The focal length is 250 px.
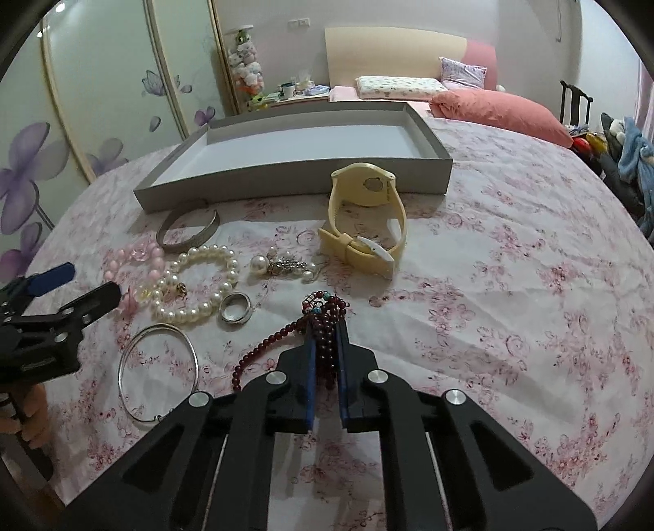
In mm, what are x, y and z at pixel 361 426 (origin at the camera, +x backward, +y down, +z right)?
(-65, 49, 11)

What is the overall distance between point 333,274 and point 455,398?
0.105 meters

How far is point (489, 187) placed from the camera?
20.4 centimetres

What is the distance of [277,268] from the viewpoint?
16.1 cm

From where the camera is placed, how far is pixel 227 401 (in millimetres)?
69

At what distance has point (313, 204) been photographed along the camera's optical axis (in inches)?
8.03

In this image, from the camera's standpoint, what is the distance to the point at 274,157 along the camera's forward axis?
0.894 ft

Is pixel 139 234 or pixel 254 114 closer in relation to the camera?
pixel 139 234

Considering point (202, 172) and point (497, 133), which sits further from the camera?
point (497, 133)

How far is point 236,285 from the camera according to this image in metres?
0.158

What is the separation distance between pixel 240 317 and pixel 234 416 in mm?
84

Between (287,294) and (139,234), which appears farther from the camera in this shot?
(139,234)

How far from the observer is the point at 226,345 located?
130mm

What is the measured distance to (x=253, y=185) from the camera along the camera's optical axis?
206mm

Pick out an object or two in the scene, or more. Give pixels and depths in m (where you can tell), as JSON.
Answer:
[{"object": "dark red bead bracelet", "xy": [322, 319]}, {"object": "pink floral cloth", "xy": [510, 286], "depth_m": 0.133}, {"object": "pearl bracelet", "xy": [196, 286]}, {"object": "thin bangle", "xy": [157, 372]}, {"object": "empty grey tray", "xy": [285, 179], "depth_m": 0.200}, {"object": "cream watch", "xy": [363, 220], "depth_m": 0.185}]

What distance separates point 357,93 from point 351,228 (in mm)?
1760

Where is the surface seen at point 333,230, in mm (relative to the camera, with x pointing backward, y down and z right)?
(-151, -21, 4)

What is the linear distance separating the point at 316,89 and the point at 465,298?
203.8 centimetres
